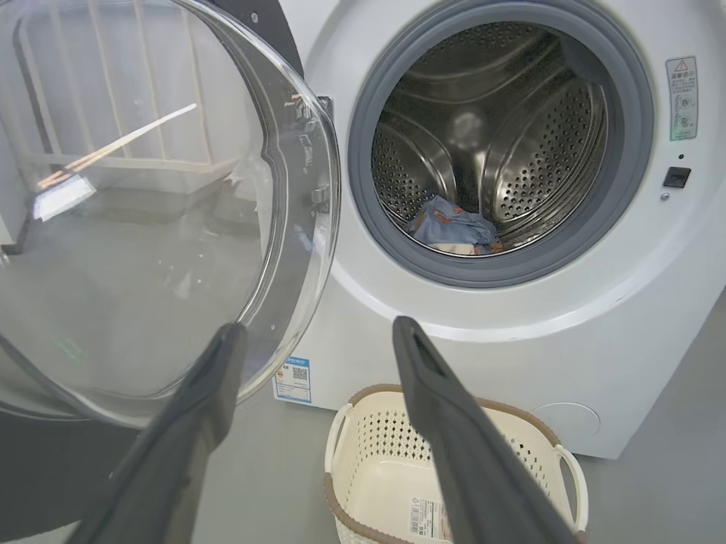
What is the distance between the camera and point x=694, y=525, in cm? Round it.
Its depth is about 53 centimetres.
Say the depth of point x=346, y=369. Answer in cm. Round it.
Approximately 60 centimetres.
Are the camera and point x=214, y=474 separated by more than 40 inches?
No.
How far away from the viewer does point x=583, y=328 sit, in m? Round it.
Depth: 0.49 metres.
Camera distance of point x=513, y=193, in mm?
It's roughly 753 millimetres from the lens.
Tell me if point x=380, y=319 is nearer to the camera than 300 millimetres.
No.
